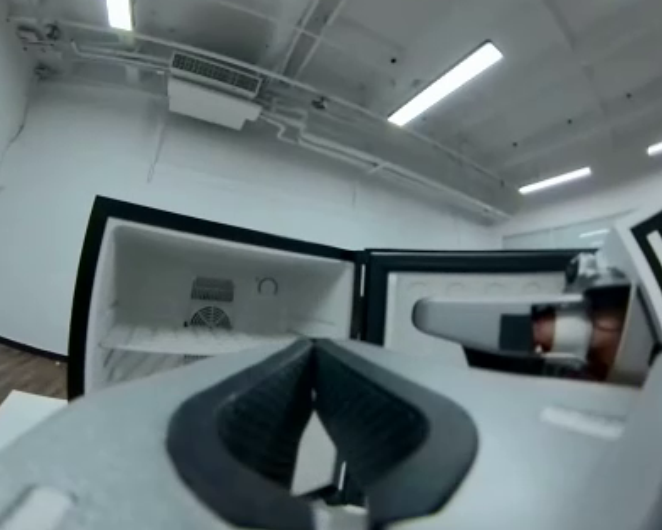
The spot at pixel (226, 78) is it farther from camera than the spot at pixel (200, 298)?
Yes.

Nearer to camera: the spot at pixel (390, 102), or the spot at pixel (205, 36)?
The spot at pixel (205, 36).

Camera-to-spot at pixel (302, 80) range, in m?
2.6 m.

